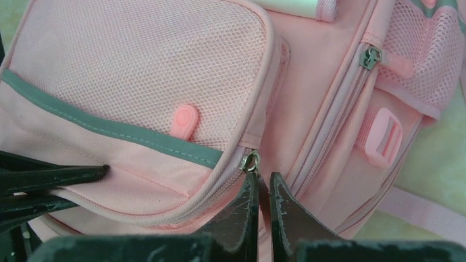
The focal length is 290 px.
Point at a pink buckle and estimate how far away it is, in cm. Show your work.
Location: (385, 132)
Edges: (375, 165), (393, 114)
Size in the image = sqrt((393 - 375)^2 + (165 - 114)^2) = 54 px
Real size: about 3.6 cm
Distance = focal length * real size / size in the image = 290 * 3.6 / 54 = 19.3 cm
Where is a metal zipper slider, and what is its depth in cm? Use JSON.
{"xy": [371, 57], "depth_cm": 17.2}
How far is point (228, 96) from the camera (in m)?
0.149
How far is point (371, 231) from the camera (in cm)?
27.9
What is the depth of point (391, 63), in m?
0.185
